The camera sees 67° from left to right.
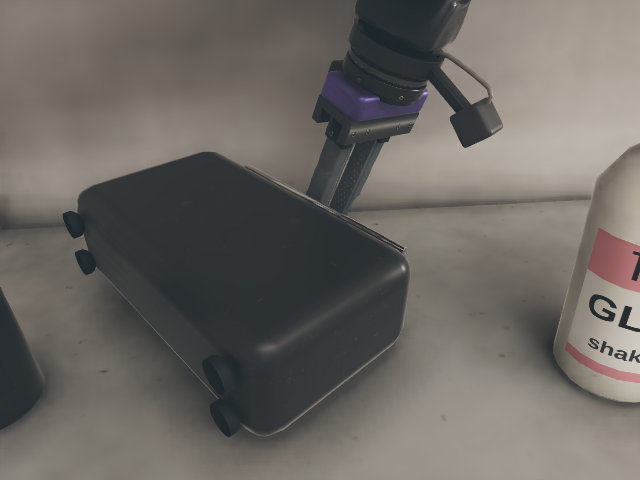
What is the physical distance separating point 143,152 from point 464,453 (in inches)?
17.35

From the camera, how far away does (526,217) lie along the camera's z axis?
528mm

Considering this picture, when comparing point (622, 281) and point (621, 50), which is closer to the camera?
point (622, 281)

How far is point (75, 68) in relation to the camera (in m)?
0.491

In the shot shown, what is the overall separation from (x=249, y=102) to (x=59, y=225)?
0.284 metres

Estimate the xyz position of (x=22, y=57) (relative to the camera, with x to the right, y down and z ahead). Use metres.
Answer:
(-0.301, -0.184, 0.485)

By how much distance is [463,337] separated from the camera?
0.373 m

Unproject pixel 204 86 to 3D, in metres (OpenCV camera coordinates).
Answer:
(-0.120, -0.160, 0.501)

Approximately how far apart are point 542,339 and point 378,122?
20.7 cm

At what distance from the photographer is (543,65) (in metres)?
0.492

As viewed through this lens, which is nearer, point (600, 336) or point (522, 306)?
point (600, 336)

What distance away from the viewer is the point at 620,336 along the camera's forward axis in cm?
28.7

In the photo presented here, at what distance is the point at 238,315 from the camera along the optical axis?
10.63 inches

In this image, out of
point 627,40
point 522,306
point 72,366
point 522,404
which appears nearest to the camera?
point 522,404

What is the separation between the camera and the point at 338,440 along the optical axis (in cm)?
30.0

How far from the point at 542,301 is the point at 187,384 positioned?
293mm

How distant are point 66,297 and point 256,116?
0.260 meters

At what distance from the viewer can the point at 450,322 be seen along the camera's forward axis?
38.8cm

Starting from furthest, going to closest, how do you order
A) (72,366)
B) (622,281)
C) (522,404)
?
1. (72,366)
2. (522,404)
3. (622,281)

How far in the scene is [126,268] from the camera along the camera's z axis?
0.346 m

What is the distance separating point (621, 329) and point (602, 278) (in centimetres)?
3.3

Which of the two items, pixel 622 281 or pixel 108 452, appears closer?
pixel 622 281

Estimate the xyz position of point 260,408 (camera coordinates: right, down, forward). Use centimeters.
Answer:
(-3.4, 9.5, 27.2)
